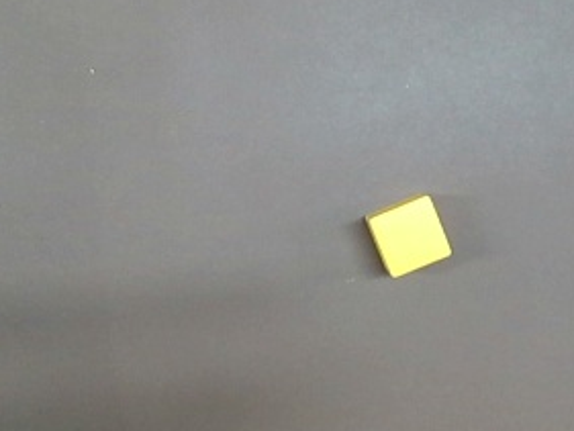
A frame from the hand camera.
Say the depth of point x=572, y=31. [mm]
roughly 637 millimetres
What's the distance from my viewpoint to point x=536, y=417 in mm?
roughly 658 millimetres
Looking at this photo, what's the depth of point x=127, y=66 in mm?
roughly 654 millimetres
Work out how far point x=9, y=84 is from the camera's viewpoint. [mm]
roughly 660 millimetres
